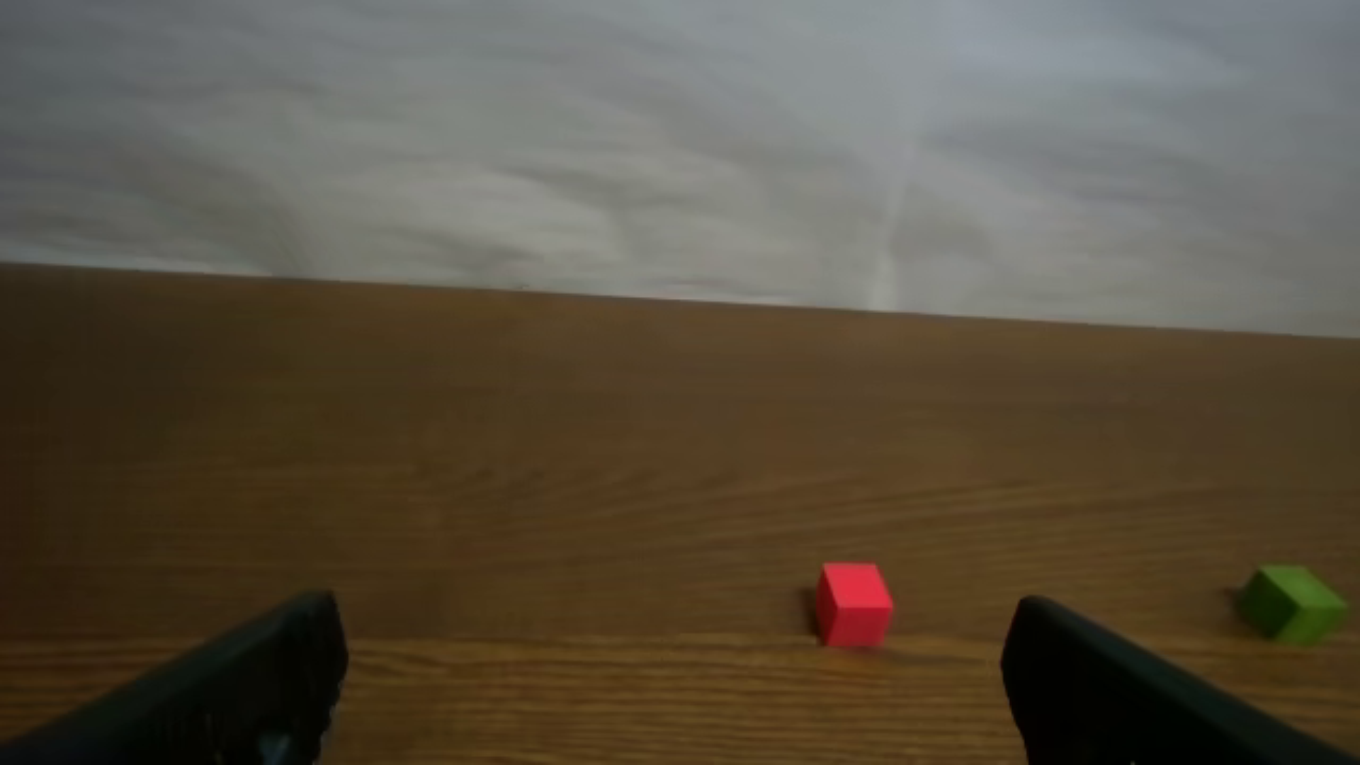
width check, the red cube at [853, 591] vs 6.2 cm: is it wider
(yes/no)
No.

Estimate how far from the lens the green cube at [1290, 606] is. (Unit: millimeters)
334 mm or so.

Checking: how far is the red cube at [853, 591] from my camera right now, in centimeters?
Maybe 31.0 cm.

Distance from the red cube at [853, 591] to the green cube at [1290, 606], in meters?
The distance is about 0.224 m.

